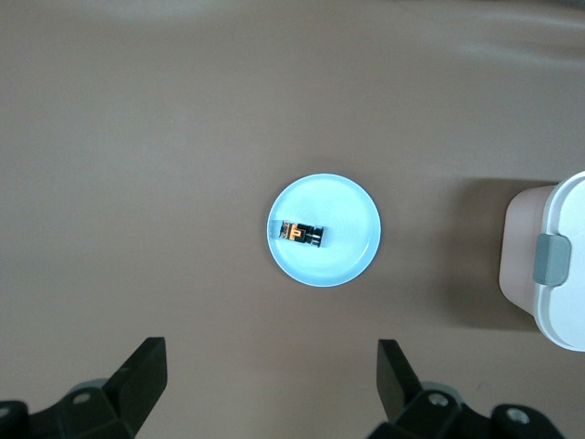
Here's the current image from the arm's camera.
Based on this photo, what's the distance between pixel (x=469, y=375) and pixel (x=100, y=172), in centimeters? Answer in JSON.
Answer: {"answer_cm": 72.7}
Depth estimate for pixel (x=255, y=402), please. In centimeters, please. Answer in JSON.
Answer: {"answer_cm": 62.9}
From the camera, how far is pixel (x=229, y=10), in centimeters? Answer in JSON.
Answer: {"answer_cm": 58.4}
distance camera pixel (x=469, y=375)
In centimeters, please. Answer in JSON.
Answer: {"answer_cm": 62.3}
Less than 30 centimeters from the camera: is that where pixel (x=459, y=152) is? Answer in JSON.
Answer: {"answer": false}
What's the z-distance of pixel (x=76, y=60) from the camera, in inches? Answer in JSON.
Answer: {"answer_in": 23.3}
